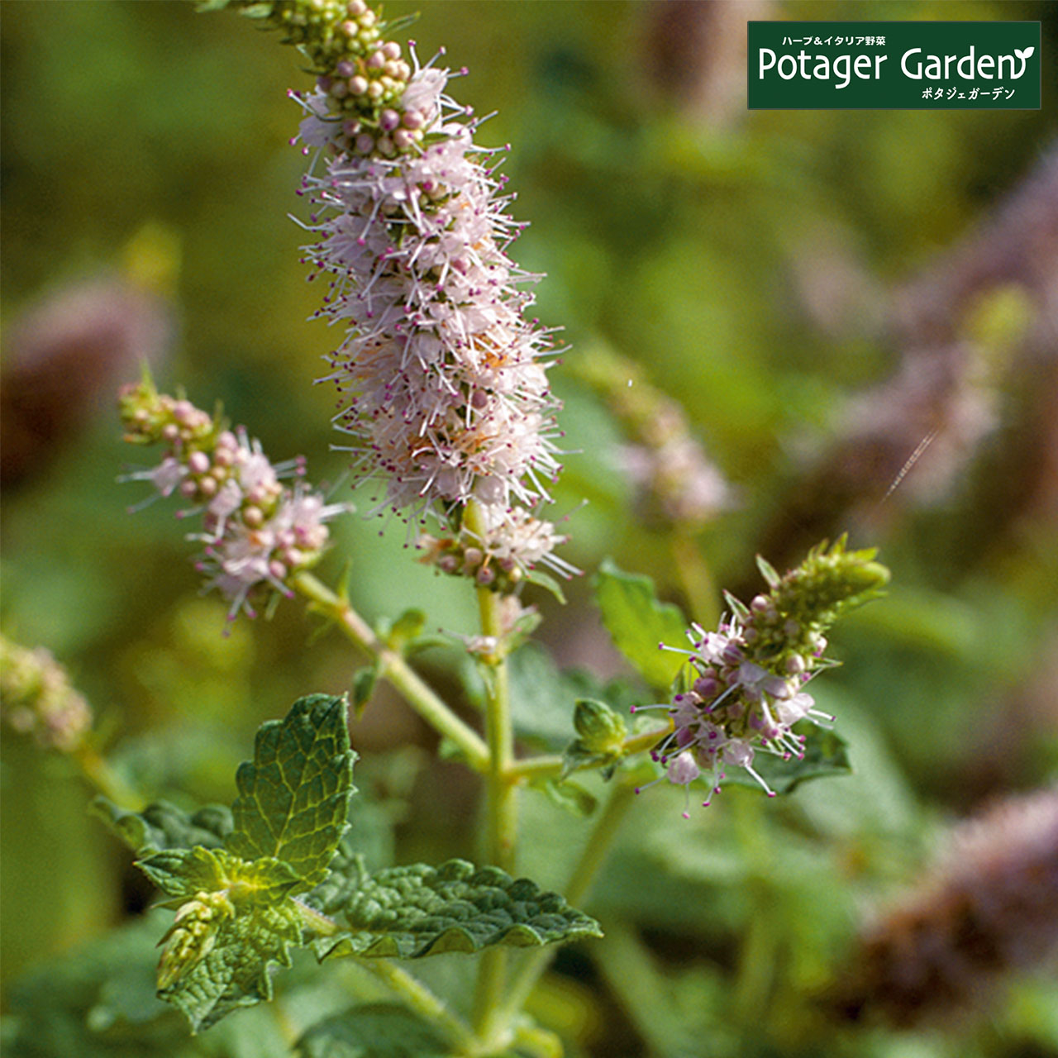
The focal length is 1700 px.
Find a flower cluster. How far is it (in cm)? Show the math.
Location: (762, 669)
Endpoints: (675, 784), (850, 551)
Apparent size = sqrt((850 - 675)^2 + (784 - 551)^2) = 291 px
True size: about 2.5 cm
Distance from the camera = focal length * true size / apparent size = 1700 * 2.5 / 291 = 14.6 cm
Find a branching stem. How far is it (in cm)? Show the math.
Location: (396, 669)
Endpoints: (298, 574), (489, 765)
Apparent size = sqrt((489 - 298)^2 + (765 - 574)^2) = 270 px
True size: about 2.8 cm
Distance from the camera = focal length * true size / apparent size = 1700 * 2.8 / 270 = 17.6 cm
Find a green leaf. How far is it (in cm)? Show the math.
Location: (448, 913)
Endpoints: (327, 913), (593, 919)
Apparent size = sqrt((593 - 327)^2 + (919 - 913)^2) = 266 px
True size: about 2.4 cm
Distance from the camera = focal length * true size / apparent size = 1700 * 2.4 / 266 = 15.3 cm
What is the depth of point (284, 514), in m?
0.174
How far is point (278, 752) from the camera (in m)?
0.155
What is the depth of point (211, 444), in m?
0.172
